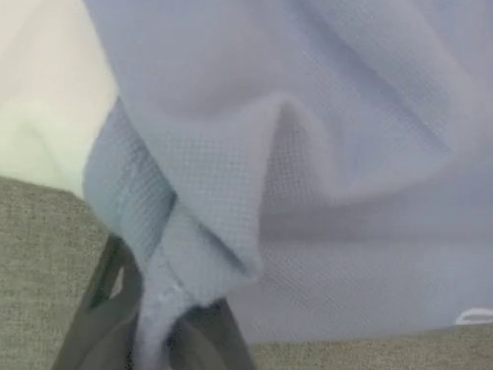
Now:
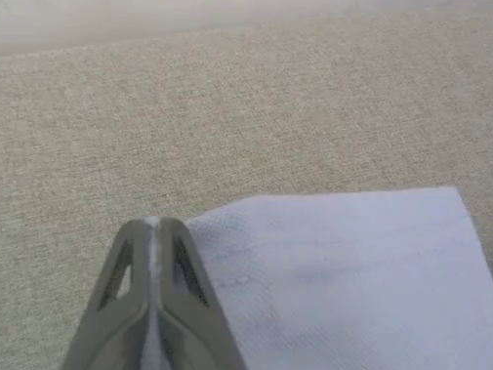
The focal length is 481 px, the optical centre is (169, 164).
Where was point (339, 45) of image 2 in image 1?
out of view
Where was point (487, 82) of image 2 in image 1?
out of view
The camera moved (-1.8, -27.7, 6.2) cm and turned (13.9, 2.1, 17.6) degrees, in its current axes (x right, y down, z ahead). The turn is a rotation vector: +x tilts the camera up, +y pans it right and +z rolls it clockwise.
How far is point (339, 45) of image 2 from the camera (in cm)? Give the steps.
Match in image 1: out of view, so can't triangulate
Depth ≈ 29.2 cm
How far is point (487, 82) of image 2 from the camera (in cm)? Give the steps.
Match in image 1: out of view, so can't triangulate
Depth ≈ 28.8 cm
